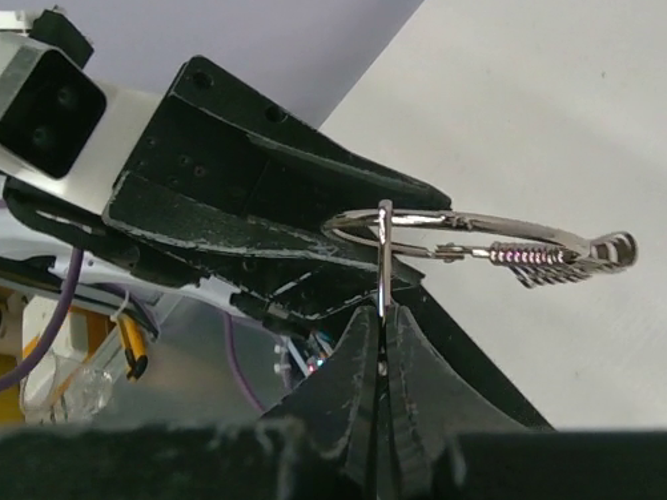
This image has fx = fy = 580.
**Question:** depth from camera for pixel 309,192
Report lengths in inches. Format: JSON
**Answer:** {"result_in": 9.7}

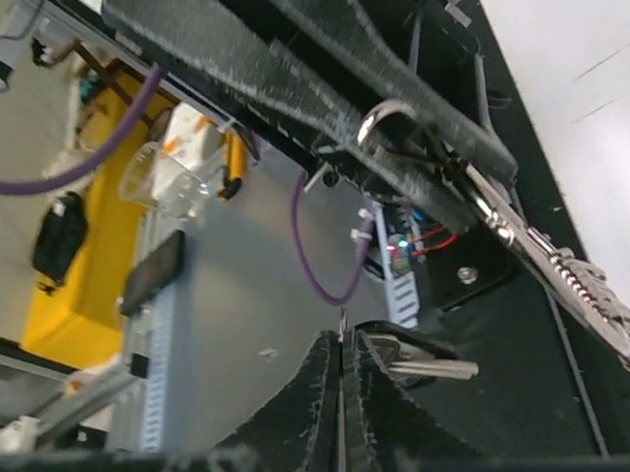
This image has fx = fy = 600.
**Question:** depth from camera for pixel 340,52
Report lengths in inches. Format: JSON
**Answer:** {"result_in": 5.8}

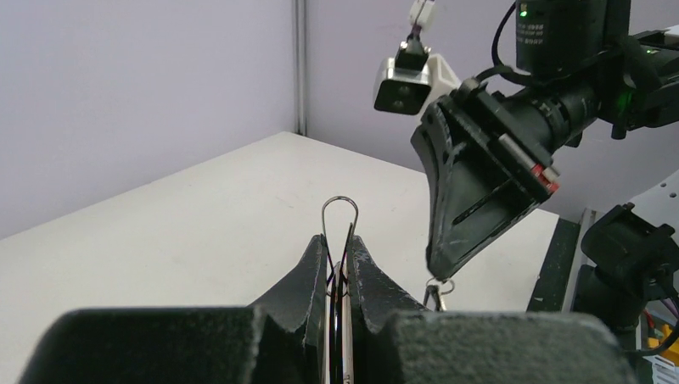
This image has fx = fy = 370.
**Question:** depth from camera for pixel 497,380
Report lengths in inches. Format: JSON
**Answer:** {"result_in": 1.2}

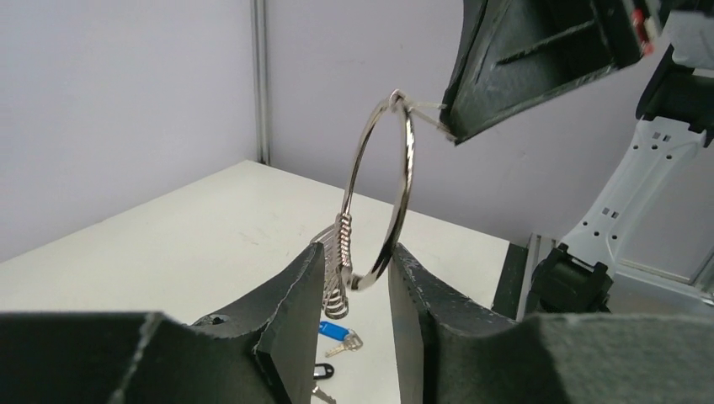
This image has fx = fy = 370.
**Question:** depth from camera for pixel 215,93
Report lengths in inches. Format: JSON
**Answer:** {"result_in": 32.3}

